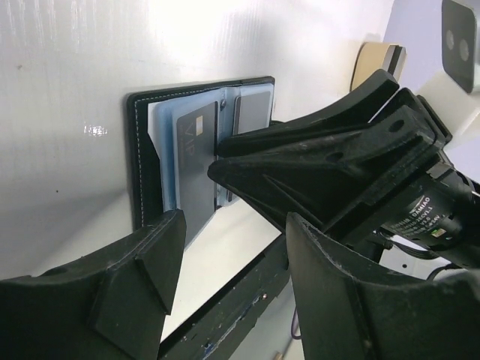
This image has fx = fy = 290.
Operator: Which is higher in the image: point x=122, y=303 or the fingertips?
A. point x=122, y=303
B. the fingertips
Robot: B.
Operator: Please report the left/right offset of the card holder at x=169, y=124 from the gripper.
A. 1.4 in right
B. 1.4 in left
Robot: B.
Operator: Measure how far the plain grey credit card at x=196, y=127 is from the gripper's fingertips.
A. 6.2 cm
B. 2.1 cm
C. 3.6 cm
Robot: A.
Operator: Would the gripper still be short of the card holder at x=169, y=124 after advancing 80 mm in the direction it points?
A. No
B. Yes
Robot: A.
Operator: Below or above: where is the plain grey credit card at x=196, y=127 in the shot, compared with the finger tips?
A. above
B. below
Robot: A.
